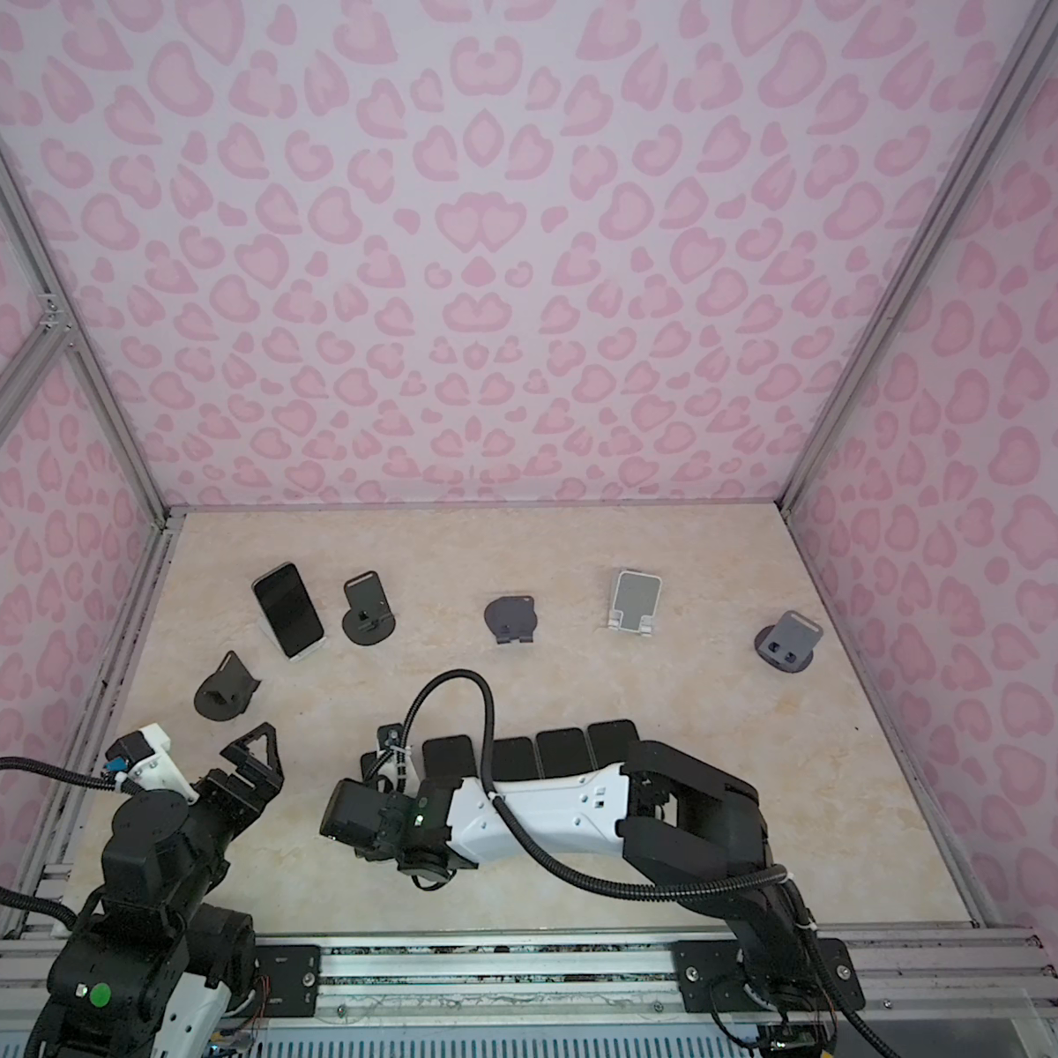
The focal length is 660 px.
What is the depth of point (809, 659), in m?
1.004
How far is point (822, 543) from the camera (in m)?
1.192
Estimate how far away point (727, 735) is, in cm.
94.3
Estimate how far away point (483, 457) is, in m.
1.179
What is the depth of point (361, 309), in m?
0.971
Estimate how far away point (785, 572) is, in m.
1.145
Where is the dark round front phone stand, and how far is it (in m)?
(226, 695), 0.922 m
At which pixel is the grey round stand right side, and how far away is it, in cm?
(787, 646), 99.6 cm
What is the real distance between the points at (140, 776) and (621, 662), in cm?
69.3
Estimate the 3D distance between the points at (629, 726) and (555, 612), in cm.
22.1
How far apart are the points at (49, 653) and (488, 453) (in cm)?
75.6
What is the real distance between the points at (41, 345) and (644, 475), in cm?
98.2
